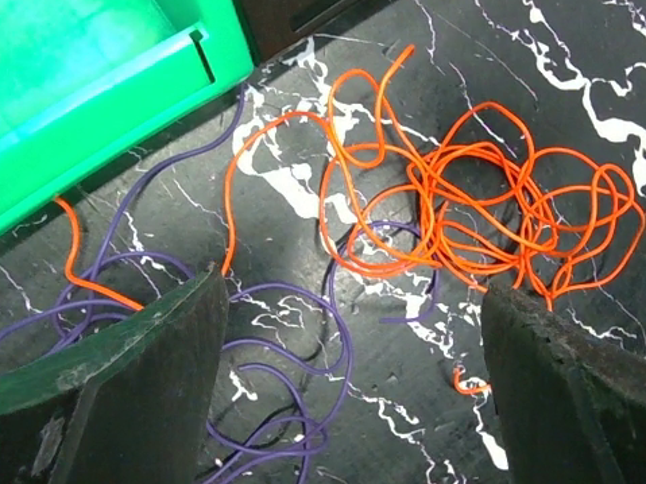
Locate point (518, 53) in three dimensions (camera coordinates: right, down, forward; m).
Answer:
(0.091, -0.088, 0.263)

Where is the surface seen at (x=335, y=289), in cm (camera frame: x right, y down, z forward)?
(0.6, 2.0, 25.0)

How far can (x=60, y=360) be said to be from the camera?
9.5 cm

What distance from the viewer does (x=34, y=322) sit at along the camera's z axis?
22.2 centimetres

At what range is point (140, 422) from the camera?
98 millimetres

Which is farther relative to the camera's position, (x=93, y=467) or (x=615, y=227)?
(x=615, y=227)

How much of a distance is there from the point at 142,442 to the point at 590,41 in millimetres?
269

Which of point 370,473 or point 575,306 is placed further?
point 575,306

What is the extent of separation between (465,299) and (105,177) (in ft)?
0.530

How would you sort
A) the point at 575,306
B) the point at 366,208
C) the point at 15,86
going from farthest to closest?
the point at 575,306
the point at 366,208
the point at 15,86

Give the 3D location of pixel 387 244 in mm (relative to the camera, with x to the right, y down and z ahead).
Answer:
(29, 1, 254)

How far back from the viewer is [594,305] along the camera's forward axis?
28.3 centimetres

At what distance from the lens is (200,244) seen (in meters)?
0.235

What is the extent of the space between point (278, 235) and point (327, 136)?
0.046 meters

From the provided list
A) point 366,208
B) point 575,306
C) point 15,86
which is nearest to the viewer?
point 15,86

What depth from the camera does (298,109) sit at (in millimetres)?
241

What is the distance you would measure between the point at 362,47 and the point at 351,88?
0.018 meters

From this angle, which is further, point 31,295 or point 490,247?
point 490,247

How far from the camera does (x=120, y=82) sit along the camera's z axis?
181mm

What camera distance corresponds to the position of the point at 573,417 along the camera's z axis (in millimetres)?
85

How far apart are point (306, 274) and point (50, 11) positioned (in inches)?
5.43

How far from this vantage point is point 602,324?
0.935 ft

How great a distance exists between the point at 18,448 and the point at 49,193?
14.3 centimetres
